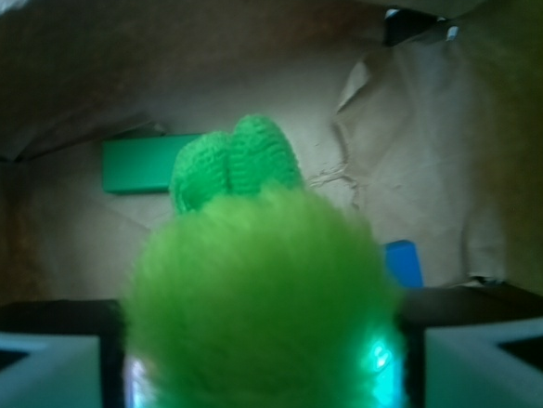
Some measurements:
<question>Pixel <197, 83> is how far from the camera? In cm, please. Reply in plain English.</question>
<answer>The camera is separated from pixel <197, 83> by 17.3 cm.</answer>
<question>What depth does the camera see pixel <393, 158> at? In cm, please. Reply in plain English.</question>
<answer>The camera sees pixel <393, 158> at a depth of 18.2 cm.</answer>
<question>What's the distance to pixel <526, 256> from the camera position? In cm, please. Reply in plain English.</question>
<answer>Measured from the camera, pixel <526, 256> is 15.4 cm away.</answer>
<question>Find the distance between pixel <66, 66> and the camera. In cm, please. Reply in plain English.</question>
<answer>From the look of it, pixel <66, 66> is 11.6 cm from the camera.</answer>
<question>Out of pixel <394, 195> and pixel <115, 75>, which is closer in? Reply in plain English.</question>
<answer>Of pixel <394, 195> and pixel <115, 75>, nearest the camera position is pixel <115, 75>.</answer>
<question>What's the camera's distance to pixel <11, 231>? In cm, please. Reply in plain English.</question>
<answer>From the viewpoint of this photo, pixel <11, 231> is 15.5 cm away.</answer>
